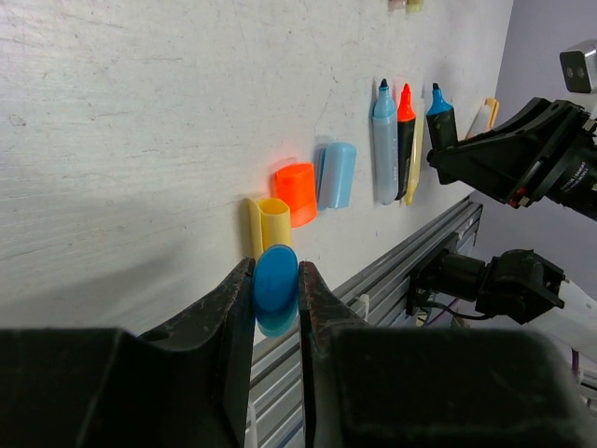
1. Which one's closer to my fingers, the black orange-tipped marker seen at (407, 117) or the orange cap seen at (295, 179)?
The orange cap.
2. How far are the tips of the gripper jaws from the yellow marker seen at (270, 212)? Roughly is fine. Spell it out.
Forty-nine millimetres.
